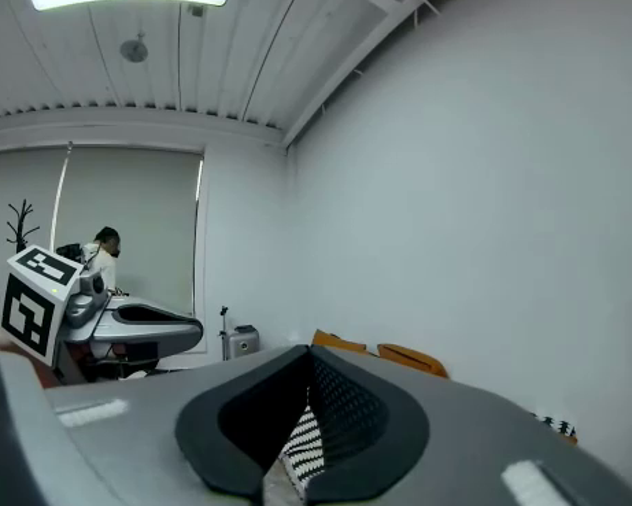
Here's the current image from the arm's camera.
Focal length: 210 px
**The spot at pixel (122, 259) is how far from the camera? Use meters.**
about 1.757 m

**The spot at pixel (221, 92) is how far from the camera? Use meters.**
about 1.724 m

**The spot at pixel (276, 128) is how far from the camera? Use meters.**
about 2.447 m

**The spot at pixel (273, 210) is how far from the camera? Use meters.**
about 2.432 m

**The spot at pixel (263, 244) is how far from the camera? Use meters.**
about 2.344 m

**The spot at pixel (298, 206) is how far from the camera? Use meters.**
about 2.294 m

